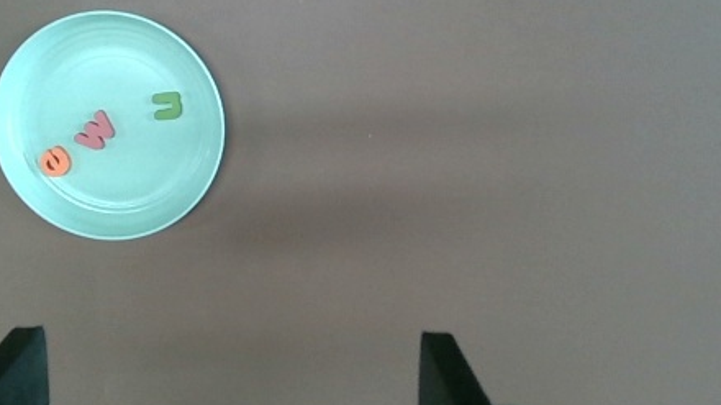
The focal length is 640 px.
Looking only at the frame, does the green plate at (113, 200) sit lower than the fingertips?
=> No.
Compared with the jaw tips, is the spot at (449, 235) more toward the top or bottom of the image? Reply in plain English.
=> The spot at (449, 235) is nearer the top of the image than the jaw tips.
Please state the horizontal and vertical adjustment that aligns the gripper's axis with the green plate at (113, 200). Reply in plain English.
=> Go 135 mm to the left and 64 mm down.
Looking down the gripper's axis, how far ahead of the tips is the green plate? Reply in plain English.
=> 400 mm or so.
